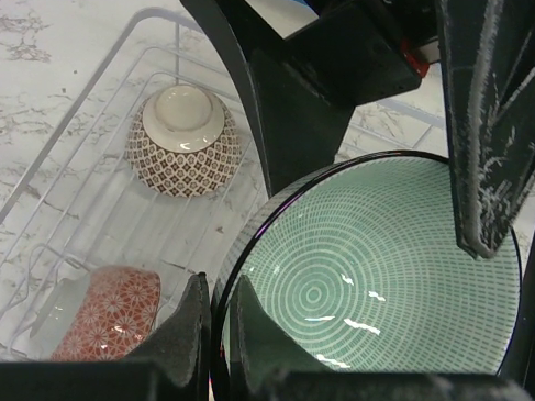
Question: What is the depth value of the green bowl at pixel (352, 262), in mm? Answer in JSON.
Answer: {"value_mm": 166}

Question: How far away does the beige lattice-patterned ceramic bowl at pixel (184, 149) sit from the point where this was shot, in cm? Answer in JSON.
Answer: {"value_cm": 37.9}

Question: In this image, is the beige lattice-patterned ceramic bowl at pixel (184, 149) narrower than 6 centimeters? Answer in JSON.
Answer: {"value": false}

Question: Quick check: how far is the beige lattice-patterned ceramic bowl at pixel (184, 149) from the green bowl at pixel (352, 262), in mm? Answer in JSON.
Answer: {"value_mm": 245}

